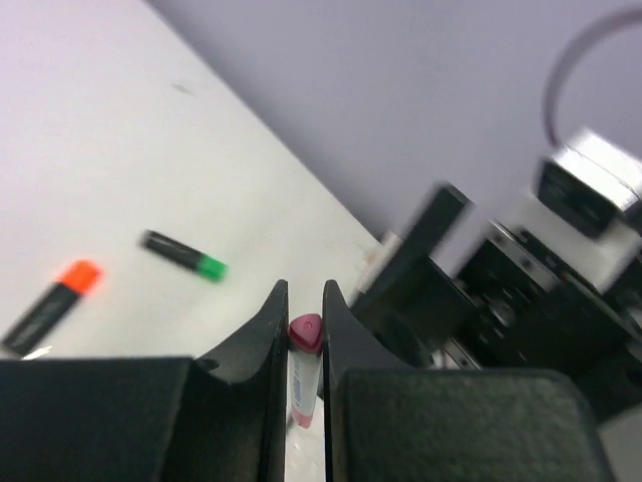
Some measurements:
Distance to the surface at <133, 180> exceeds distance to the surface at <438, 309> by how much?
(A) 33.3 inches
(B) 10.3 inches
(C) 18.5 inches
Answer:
(B)
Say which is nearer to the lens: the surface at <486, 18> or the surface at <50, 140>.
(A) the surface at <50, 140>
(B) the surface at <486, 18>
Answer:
(A)
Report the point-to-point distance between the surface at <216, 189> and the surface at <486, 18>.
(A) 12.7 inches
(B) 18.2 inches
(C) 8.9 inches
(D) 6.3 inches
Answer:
(B)
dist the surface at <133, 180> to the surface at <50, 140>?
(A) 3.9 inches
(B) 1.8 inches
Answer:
(A)
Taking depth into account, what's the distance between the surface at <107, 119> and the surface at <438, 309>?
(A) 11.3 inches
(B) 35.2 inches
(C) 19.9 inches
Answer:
(C)
